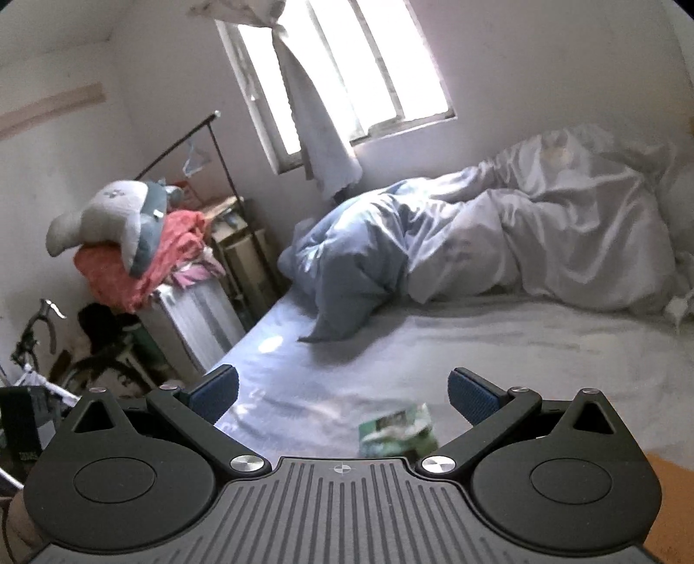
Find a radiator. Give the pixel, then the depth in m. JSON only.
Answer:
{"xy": [191, 321], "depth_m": 1.290}

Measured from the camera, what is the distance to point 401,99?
120.2 cm

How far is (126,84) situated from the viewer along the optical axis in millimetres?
1614

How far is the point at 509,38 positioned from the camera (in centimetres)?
79.8

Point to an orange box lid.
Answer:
(670, 507)

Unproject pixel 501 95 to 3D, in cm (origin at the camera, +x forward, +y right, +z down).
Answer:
(93.7, 56.8, -71.3)

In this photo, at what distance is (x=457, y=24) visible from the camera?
2.799 ft

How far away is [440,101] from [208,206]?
4.262ft

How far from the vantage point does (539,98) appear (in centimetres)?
86.9

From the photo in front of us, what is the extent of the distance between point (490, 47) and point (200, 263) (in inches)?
57.76

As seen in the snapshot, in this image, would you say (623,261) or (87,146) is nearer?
(623,261)

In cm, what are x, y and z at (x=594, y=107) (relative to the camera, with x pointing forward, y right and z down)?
(77.0, 89.1, -65.7)

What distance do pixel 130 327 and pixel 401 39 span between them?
6.230 feet

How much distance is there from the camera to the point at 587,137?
2.302 feet

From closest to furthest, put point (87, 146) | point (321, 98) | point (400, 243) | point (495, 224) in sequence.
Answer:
1. point (495, 224)
2. point (400, 243)
3. point (321, 98)
4. point (87, 146)

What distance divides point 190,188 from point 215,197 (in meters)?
0.197

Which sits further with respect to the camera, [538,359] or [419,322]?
[419,322]

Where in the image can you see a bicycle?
(52, 386)

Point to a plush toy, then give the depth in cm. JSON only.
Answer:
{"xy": [117, 217], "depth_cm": 112.4}

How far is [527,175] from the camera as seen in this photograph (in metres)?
0.866

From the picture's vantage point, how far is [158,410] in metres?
0.073
